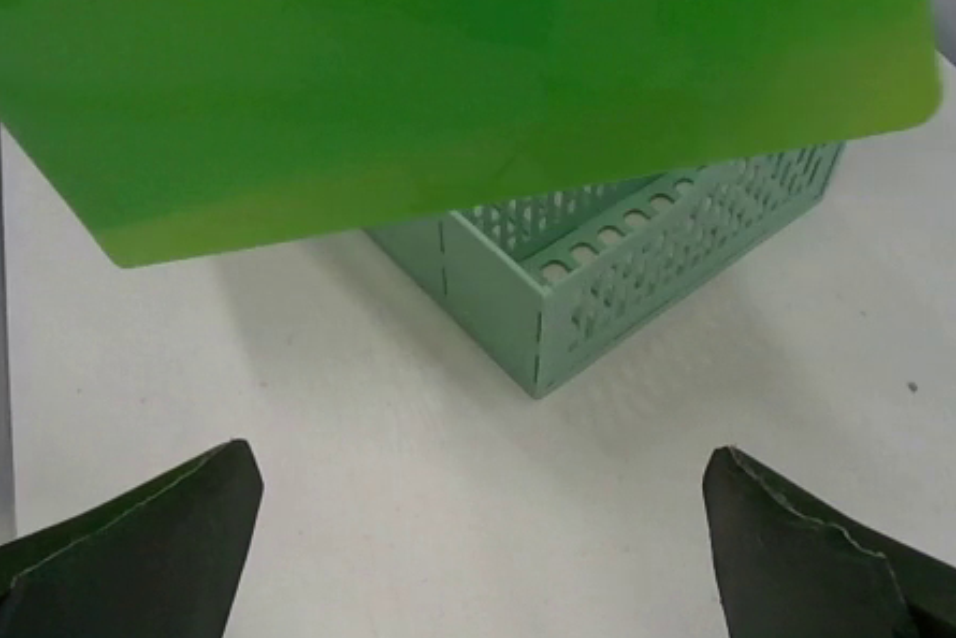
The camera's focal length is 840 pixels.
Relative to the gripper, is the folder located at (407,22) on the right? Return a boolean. False
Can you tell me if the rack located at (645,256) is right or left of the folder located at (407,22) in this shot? right
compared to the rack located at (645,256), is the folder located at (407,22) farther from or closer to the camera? closer
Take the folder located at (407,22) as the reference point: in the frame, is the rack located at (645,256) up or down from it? down
